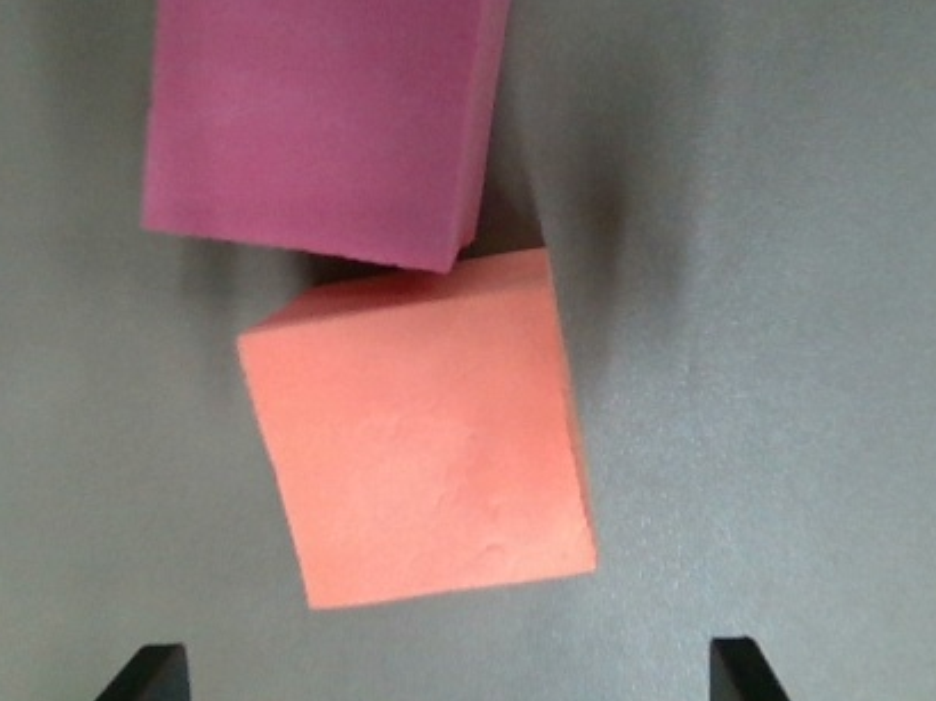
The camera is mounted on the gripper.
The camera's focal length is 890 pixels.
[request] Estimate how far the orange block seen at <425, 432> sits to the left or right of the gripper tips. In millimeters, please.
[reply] left by 5
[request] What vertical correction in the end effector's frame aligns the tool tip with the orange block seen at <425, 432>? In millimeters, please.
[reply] up by 39
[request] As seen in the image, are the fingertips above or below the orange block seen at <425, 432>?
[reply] below
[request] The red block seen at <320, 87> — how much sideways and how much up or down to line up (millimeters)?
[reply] left by 23 and up by 103
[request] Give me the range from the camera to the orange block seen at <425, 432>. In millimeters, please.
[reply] 172
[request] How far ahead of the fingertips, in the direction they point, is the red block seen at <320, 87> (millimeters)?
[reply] 7
